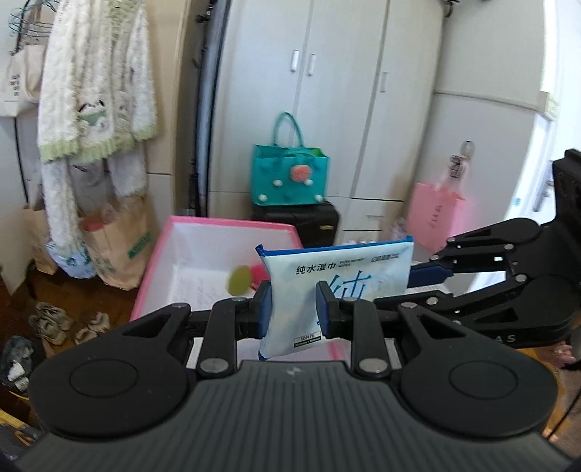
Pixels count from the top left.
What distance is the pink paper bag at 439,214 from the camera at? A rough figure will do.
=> 106 cm
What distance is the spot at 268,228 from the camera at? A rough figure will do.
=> 44 cm
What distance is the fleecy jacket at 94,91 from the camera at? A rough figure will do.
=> 59 cm
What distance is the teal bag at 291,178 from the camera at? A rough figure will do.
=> 101 cm
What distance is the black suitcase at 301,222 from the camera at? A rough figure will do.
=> 106 cm
